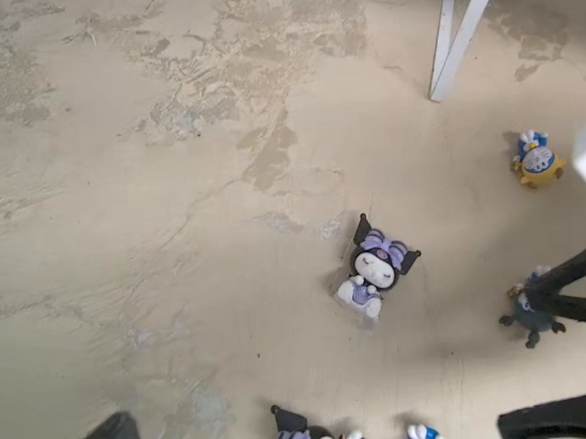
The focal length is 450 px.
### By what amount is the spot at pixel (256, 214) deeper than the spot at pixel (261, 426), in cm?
5.4 centimetres

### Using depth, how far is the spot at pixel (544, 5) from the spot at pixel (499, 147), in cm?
19.4 centimetres

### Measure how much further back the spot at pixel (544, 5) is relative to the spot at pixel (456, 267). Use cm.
10.5 centimetres

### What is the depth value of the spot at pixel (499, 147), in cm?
36.7 centimetres

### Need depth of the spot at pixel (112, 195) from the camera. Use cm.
35.9 centimetres

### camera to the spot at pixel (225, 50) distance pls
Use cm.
41.1 centimetres

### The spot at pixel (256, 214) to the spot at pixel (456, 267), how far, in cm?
15.6 centimetres

